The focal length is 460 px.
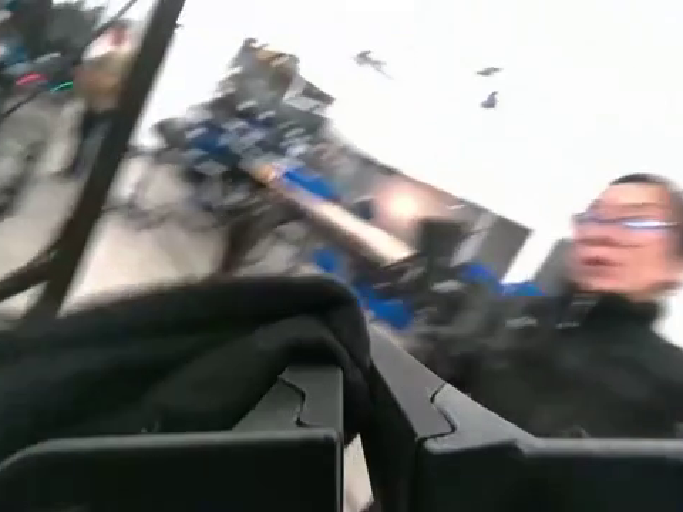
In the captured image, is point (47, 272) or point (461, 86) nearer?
point (47, 272)

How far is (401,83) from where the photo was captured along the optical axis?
15.093 ft

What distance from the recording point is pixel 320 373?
7.8 centimetres

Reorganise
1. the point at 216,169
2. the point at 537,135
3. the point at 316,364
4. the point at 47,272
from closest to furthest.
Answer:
1. the point at 316,364
2. the point at 47,272
3. the point at 537,135
4. the point at 216,169

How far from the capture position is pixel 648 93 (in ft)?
12.138

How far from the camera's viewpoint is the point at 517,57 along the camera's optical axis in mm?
4197

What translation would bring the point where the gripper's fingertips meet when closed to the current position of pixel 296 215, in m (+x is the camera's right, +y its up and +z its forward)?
(-0.487, 0.448, 4.761)

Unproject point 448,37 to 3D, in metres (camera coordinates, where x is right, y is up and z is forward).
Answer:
(0.998, 2.053, 4.424)

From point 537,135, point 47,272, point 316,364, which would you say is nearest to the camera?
point 316,364

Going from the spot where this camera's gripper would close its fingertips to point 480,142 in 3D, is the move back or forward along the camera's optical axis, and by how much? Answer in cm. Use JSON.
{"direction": "forward", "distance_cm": 436.9}

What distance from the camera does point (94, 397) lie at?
3.58 inches

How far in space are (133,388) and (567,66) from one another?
460.6cm

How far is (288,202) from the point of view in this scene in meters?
4.881

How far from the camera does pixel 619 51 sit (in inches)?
148.71

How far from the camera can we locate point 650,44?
12.051ft

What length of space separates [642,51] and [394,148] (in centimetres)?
208.4

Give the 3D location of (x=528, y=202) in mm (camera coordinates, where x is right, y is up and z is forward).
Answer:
(1691, 485, 4343)

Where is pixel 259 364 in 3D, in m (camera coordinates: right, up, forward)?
(-0.016, -0.021, 0.087)

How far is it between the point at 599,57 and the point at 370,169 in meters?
2.112

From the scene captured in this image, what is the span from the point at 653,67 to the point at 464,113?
144.4cm

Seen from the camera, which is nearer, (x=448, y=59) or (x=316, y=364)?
(x=316, y=364)

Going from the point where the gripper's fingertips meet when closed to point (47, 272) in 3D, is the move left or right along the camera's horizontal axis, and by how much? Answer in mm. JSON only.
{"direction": "left", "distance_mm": 396}

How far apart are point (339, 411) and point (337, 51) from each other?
199.80 inches

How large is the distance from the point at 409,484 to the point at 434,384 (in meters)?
0.016

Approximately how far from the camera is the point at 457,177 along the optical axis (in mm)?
4581

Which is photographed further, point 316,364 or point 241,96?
point 241,96

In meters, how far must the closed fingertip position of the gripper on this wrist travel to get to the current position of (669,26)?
4.592
